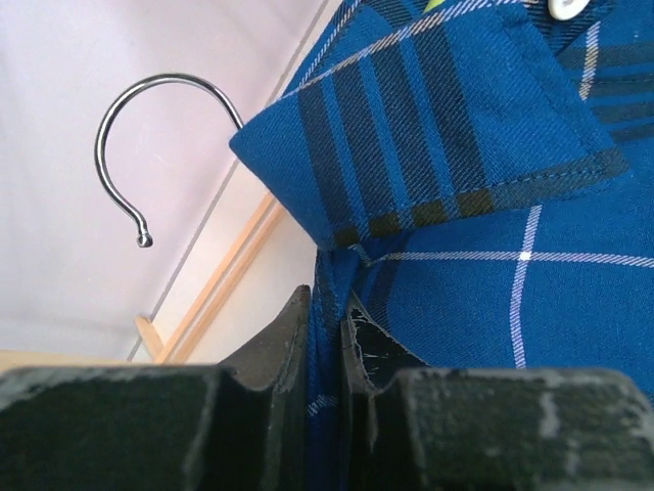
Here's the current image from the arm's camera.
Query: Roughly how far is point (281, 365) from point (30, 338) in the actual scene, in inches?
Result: ~27.8 in
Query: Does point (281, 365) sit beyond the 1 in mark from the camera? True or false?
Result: true
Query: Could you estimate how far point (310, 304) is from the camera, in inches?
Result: ~4.9 in
